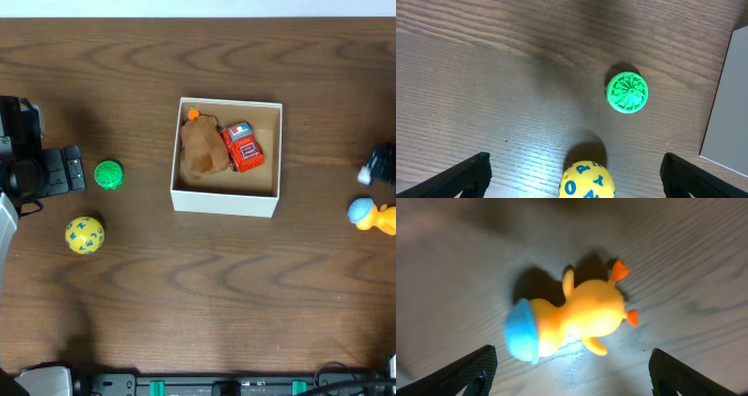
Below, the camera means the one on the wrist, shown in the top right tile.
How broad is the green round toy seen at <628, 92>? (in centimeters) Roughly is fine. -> Approximately 5 cm.
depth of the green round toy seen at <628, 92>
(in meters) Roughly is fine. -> Approximately 0.22 m.
